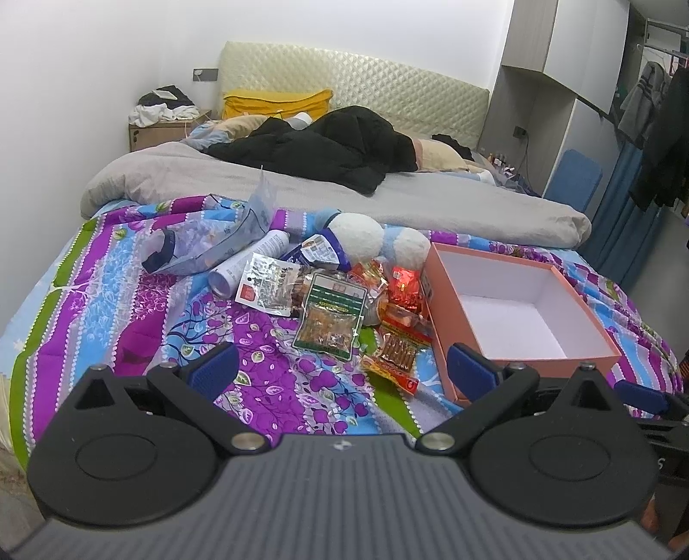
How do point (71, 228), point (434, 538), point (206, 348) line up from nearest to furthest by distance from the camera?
point (434, 538) < point (206, 348) < point (71, 228)

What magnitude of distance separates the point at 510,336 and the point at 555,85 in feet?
6.558

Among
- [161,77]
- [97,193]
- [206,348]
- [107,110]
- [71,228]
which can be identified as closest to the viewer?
[206,348]

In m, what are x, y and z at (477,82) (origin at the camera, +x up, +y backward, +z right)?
(1.369, -1.912, 0.972)

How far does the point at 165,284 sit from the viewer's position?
1.760 feet

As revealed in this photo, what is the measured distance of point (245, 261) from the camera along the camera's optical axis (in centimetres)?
58.7

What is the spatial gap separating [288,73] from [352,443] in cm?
210.3

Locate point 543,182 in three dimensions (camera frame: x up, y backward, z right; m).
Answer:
(0.628, -1.937, 1.427)

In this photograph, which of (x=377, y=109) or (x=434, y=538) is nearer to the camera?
(x=434, y=538)

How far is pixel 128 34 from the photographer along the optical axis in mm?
1065

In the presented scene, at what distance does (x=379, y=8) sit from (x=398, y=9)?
0.441ft

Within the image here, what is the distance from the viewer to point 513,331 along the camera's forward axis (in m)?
0.625

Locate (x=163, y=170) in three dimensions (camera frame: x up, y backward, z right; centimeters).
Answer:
(27.8, -77.0, -50.3)

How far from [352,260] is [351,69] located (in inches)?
65.43

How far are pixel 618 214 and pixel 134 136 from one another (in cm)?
350.3

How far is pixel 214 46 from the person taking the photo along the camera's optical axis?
161.1 cm

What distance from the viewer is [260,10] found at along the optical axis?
1519mm

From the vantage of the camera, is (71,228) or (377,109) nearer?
(71,228)

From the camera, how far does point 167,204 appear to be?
2.308 ft

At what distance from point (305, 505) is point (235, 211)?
0.748m

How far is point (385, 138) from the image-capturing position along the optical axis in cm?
107.2

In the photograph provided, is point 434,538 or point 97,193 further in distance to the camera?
point 97,193

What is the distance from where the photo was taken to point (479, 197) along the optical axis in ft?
3.569
